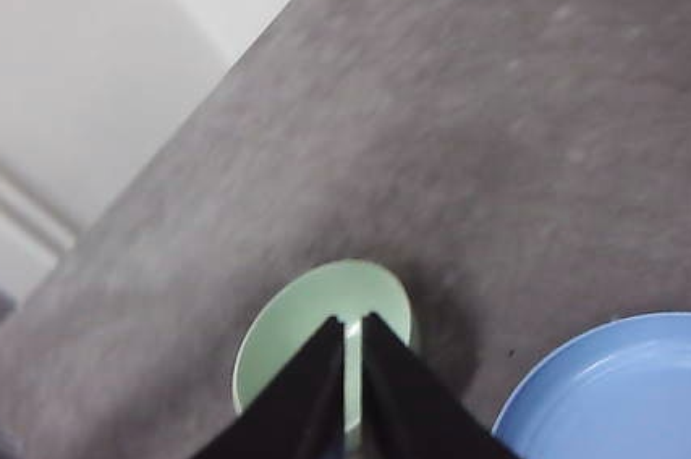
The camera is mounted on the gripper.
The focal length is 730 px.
State whether the blue plate at pixel (686, 425) appears left or right of the gripper. Answer: right
Measure how far the blue plate at pixel (686, 425) sits above or below the gripper's centerline in the wrist view. Answer in mm. Answer: down: 198mm
How far forward is the green bowl at pixel (345, 288), measured from the fingertips along where the gripper points? Answer in mm. Answer: 358mm
State the lateral offset of the green bowl at pixel (345, 288) with respect to the gripper tips. Answer in mm. Answer: left: 3mm
